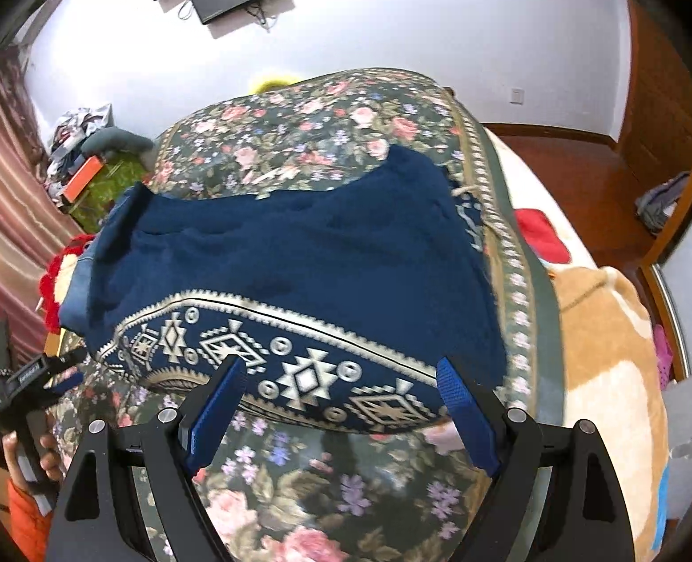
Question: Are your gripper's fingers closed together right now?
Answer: No, the fingers are spread wide apart.

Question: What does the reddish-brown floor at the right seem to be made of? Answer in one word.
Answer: Wood

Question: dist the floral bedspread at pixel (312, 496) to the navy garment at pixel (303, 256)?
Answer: About 16.4 cm

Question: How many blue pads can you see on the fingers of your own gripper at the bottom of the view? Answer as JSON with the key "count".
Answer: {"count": 2}

